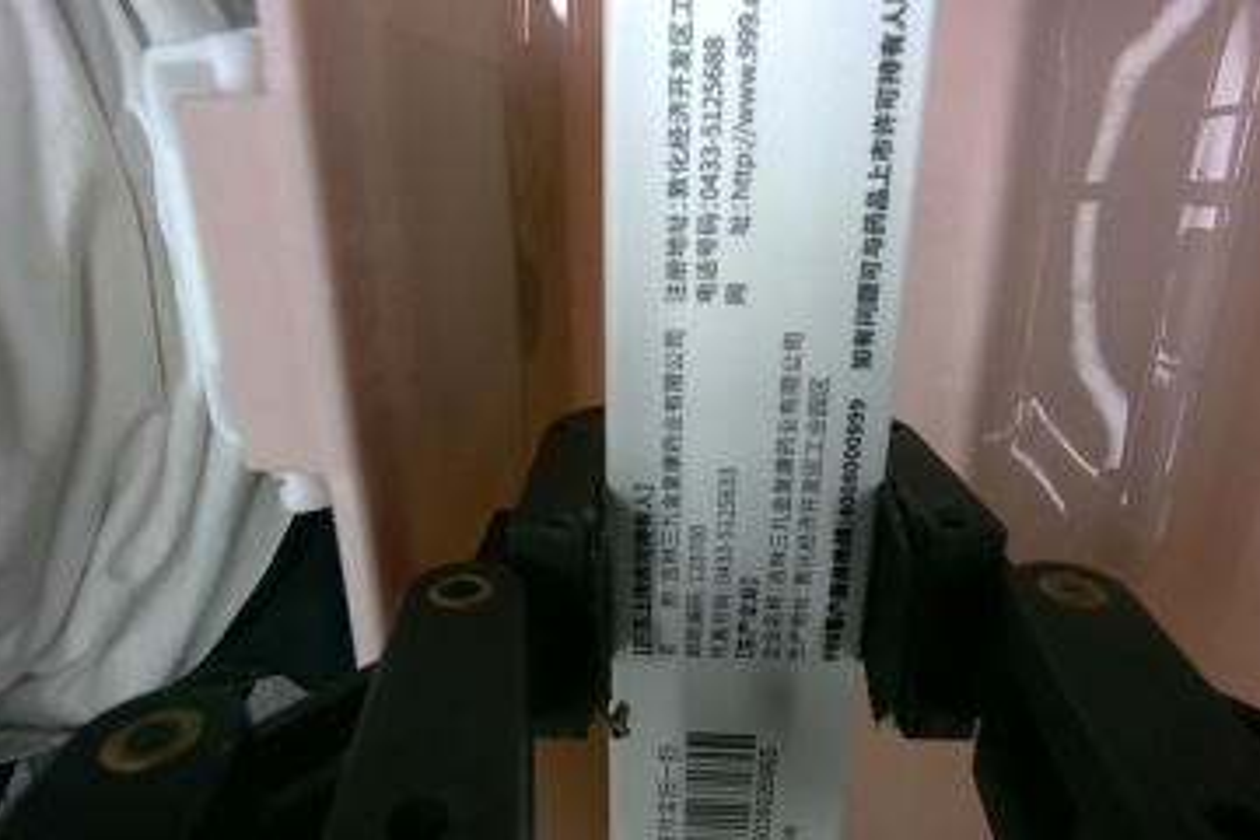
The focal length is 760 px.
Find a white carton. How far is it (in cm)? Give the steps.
Position in the image: (754, 316)
Edges: (607, 420), (890, 420)
Size in pixels = 890 - 607 = 283 px
Physical size ≈ 3.0 cm
Depth = focal length · physical size / size in pixels = 760 · 3.0 / 283 = 8.1 cm
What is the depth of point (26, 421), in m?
0.20
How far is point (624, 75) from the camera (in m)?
0.07
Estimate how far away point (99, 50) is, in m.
0.20
